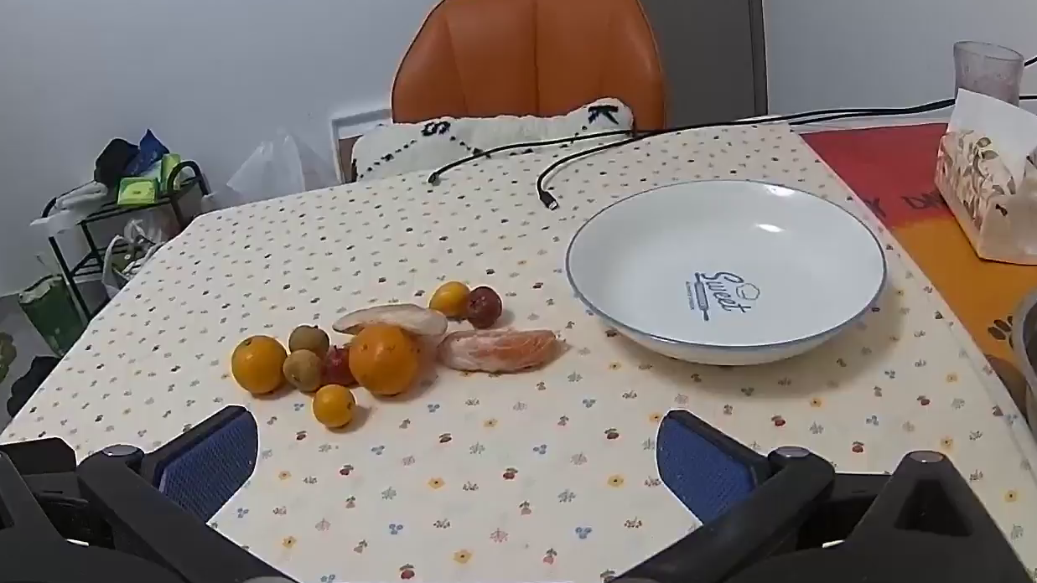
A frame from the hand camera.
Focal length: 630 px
### If you cut the photo in half but wanted to keep the white plate seen at 727,271, which half would you keep, left or right?
1) left 2) right
2

### Swinging the camera to the left, is the white plate seen at 727,271 lost from view earlier or later than the middle of the current shot?
1) earlier 2) later
1

